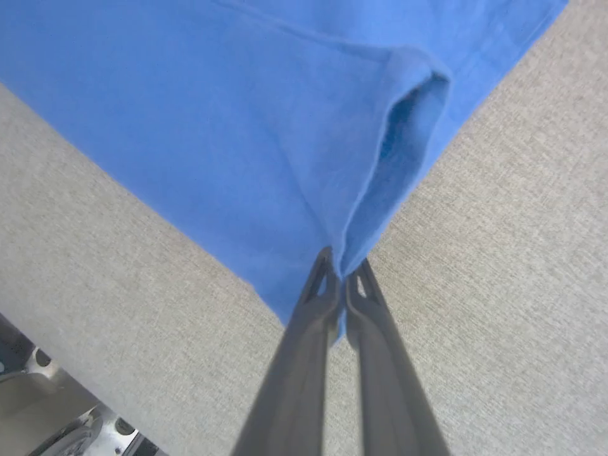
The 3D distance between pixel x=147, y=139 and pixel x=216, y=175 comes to four centimetres.
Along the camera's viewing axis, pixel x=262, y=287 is sixteen centimetres out.
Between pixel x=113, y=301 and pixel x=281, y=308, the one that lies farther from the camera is pixel x=113, y=301.
